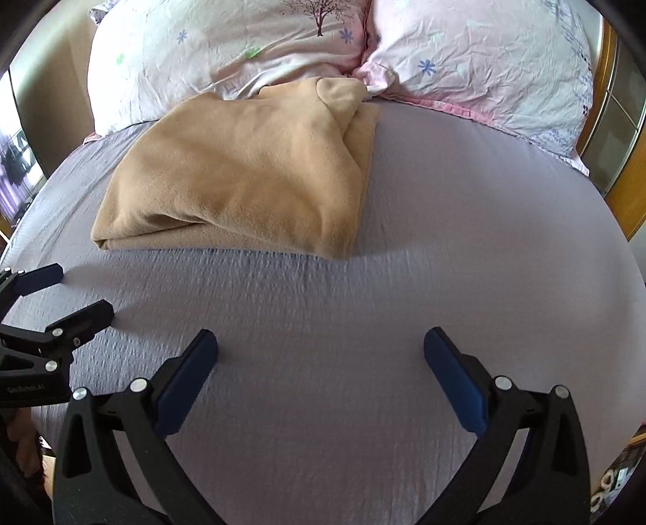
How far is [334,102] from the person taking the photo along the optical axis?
0.163 meters

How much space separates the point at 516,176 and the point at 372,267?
0.233 meters

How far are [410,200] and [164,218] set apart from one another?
16.2 cm

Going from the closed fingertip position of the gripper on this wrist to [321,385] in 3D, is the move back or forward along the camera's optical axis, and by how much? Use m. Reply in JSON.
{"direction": "back", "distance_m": 0.030}

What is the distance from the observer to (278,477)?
0.246 feet

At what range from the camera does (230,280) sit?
0.423 ft

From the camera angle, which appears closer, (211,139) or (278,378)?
(278,378)

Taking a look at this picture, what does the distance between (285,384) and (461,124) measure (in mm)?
376

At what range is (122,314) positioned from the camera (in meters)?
0.115

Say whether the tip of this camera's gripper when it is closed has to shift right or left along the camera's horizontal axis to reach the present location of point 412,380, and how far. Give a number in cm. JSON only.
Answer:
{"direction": "right", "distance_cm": 4.1}

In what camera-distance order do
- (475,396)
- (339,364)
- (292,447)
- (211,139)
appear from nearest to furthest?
(475,396)
(292,447)
(339,364)
(211,139)

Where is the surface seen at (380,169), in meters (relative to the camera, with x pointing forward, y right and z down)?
(0.183, 0.048, -0.077)

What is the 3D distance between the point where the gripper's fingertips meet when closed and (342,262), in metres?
0.040

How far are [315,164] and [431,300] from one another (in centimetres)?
9.3

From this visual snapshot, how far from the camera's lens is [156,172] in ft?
0.410

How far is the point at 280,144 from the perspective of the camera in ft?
0.464

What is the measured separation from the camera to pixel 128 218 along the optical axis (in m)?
0.123

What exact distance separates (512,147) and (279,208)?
36.6 centimetres

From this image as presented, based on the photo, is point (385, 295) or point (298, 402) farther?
point (385, 295)

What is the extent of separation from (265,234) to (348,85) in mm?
186

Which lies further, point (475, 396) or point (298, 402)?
point (298, 402)

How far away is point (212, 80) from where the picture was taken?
0.836 ft

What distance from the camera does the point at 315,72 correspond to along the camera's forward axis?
26.0 centimetres

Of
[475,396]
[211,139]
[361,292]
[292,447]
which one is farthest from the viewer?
[211,139]

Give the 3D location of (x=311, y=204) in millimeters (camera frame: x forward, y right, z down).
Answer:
(110, -4, -27)

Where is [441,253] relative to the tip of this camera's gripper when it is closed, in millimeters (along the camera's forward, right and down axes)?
(9, 71, -44)

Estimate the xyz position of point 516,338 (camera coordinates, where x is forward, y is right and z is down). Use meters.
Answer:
(0.108, 0.115, 0.043)
